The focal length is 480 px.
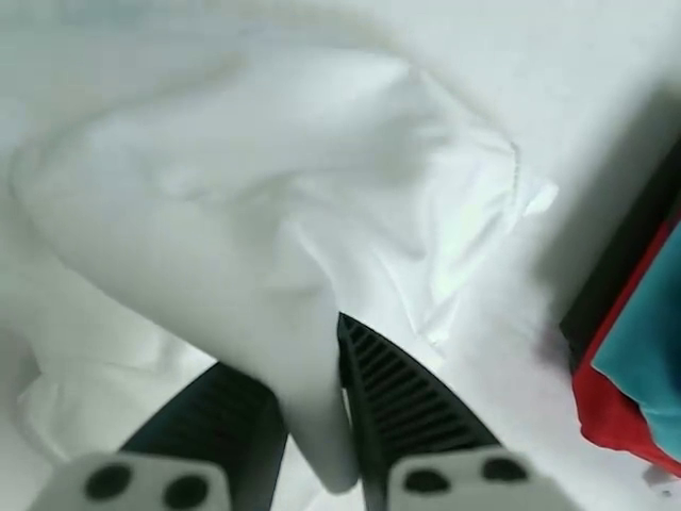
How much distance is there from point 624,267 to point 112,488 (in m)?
0.20

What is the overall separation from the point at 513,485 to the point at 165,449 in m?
0.06

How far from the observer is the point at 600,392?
0.614 ft

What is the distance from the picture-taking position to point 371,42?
18.8 centimetres

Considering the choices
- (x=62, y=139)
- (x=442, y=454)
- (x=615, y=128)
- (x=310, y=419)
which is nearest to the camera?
(x=442, y=454)

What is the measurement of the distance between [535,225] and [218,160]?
13.3 cm

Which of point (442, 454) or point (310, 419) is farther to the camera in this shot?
point (310, 419)

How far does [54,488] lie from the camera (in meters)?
0.07

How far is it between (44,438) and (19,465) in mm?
21

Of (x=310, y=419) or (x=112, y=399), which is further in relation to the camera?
(x=112, y=399)

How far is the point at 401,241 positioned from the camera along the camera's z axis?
181 millimetres

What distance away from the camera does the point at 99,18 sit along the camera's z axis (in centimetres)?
17.7

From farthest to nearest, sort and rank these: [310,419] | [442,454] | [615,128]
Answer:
[615,128]
[310,419]
[442,454]

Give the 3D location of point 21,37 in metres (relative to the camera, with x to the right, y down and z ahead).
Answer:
(-0.121, -0.080, 0.175)

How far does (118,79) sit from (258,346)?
11.8 cm

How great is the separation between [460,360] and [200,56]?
163 mm

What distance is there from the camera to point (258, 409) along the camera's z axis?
0.315ft

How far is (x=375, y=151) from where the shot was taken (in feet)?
0.60

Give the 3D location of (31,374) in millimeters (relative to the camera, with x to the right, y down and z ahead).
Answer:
(-137, 51, 207)

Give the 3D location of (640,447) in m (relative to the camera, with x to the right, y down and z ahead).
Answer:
(0.113, 0.075, 0.187)

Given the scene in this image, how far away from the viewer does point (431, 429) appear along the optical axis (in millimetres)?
88

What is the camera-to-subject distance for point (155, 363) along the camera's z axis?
0.656 ft

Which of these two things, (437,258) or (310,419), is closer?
(310,419)
